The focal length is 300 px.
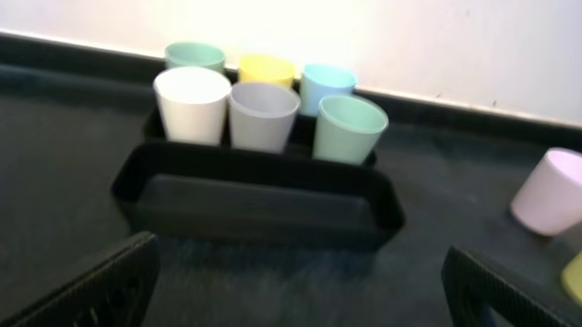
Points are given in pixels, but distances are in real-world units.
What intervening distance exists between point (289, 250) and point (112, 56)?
0.37 metres

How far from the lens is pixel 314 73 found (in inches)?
16.79

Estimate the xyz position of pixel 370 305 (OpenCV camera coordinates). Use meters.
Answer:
(0.067, 0.120, 0.252)

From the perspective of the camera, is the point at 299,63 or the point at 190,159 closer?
the point at 190,159

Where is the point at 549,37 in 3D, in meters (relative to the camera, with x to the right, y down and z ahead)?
(0.381, -0.186, 0.445)

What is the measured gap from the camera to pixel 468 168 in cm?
45.9

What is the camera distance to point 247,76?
14.21 inches

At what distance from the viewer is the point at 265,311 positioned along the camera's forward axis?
0.759 feet

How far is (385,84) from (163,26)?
33.6cm

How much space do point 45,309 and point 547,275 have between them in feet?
1.38

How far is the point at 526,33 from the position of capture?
1.440 ft

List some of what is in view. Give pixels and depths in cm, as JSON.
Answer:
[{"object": "rack", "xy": [256, 195], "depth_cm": 32.8}]

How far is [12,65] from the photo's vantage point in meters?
0.42

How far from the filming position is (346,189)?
33.8 cm

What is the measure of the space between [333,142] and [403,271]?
144 millimetres

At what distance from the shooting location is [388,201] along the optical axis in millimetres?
307

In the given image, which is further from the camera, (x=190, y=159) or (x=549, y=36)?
(x=549, y=36)

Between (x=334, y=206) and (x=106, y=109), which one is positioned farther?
(x=106, y=109)
